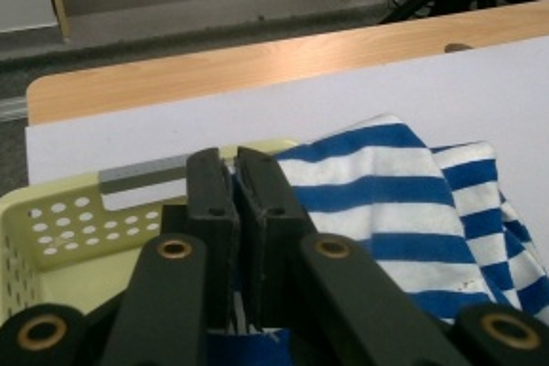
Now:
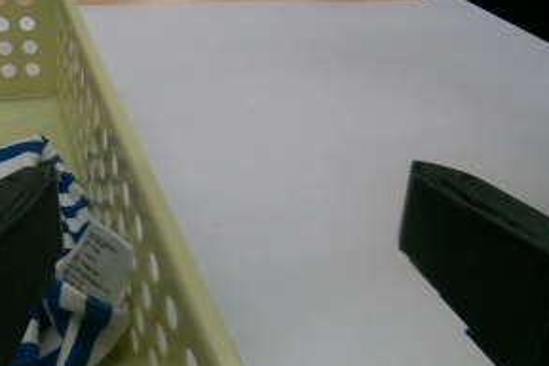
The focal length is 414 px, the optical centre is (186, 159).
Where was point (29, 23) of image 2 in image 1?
hidden
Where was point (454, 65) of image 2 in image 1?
out of view
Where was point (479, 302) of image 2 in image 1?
on the gripper
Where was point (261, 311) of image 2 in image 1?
out of view
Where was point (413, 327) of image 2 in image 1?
out of view
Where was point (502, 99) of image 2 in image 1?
out of view
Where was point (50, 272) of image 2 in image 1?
on the gripper
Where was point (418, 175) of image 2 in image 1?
on the gripper
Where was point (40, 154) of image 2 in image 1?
hidden
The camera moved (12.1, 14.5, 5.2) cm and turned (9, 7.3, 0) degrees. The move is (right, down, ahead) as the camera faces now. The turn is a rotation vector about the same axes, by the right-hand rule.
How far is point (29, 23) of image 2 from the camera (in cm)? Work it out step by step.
Match in image 1: hidden, so can't triangulate
Depth ≈ 25.8 cm
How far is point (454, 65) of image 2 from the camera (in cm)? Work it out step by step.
Match in image 1: out of view, so can't triangulate
Depth ≈ 42.7 cm
